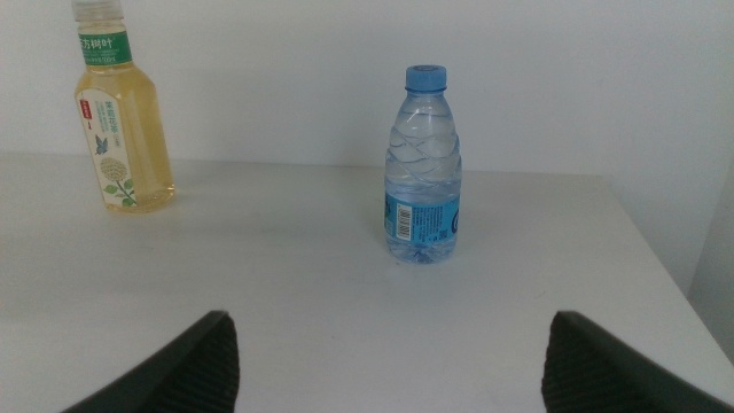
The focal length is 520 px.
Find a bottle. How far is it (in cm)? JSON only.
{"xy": [421, 158], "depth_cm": 40.9}
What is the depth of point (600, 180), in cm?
61.3
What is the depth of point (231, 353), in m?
0.11
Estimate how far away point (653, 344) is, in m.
0.35
